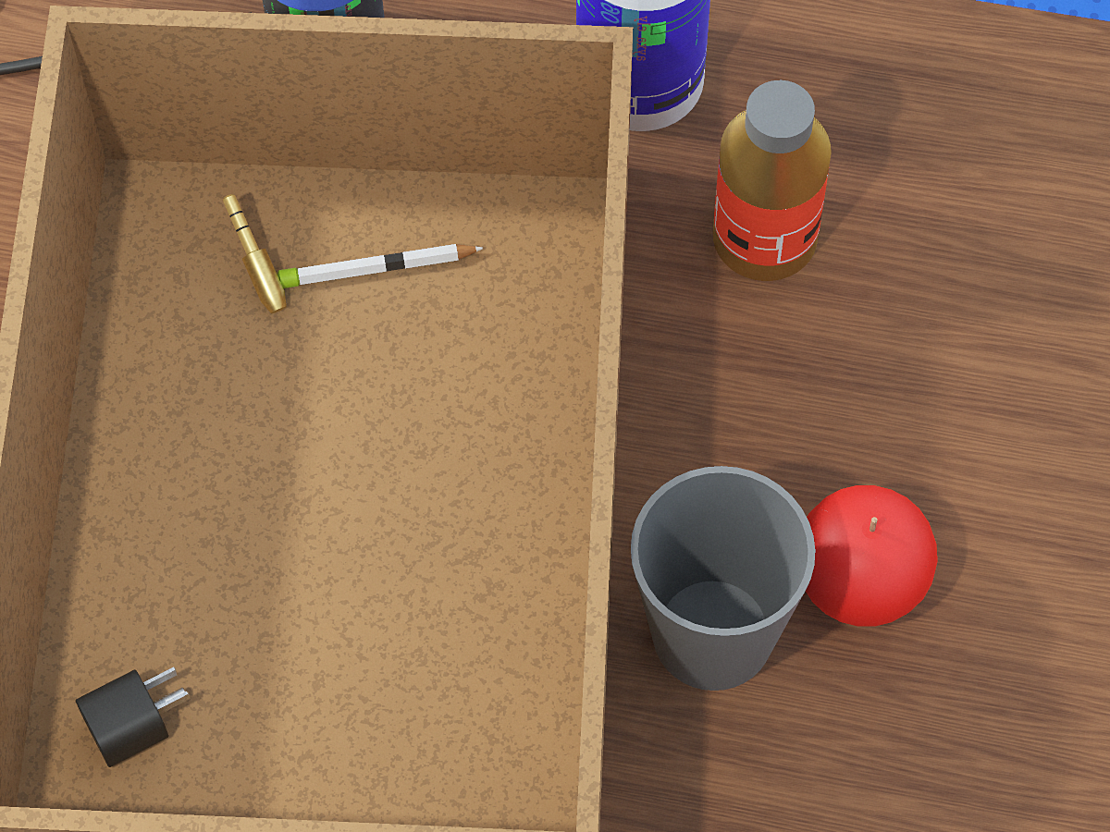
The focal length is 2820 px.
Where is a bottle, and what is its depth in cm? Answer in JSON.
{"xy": [771, 184], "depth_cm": 125.6}
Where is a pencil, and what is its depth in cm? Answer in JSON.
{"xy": [374, 264], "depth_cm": 132.2}
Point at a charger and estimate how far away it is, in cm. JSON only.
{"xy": [128, 715], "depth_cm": 120.5}
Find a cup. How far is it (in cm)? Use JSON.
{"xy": [720, 572], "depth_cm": 125.1}
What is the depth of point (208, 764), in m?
1.223
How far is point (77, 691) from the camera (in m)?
1.238
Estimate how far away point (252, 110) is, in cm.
131.2
